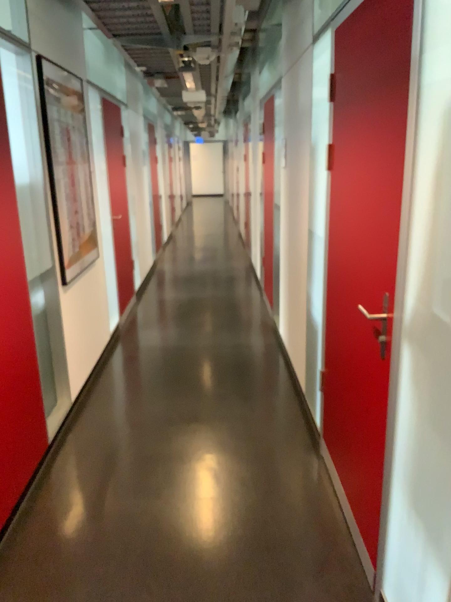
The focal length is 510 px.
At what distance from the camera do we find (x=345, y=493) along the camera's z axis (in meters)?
2.28

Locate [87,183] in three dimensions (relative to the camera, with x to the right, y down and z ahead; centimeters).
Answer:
(-101, -81, 372)

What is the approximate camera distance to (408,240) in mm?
1440

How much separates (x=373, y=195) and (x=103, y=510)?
183 cm

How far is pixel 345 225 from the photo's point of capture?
7.10 ft

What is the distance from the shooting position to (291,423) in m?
3.09

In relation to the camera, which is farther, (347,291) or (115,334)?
(115,334)

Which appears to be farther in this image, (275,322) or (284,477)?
(275,322)

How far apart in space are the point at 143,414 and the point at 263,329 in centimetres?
183

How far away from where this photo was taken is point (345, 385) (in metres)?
2.22

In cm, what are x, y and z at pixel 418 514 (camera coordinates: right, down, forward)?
(54, 62, 142)

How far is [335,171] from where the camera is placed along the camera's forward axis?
89.6 inches

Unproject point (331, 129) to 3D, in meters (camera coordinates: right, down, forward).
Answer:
(0.49, -0.76, 2.33)

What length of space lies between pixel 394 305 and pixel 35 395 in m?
1.79

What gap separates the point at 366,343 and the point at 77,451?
1.79 meters

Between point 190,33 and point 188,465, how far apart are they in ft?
8.47

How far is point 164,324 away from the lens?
499cm

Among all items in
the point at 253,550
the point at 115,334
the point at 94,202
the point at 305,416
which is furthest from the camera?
the point at 115,334

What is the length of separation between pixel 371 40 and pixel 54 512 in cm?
235

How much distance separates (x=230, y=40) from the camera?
3.32 metres

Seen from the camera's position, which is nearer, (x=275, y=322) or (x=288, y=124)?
(x=288, y=124)

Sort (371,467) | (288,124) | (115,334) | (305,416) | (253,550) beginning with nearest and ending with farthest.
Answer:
(371,467), (253,550), (305,416), (288,124), (115,334)

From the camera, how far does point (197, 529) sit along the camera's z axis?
222 centimetres
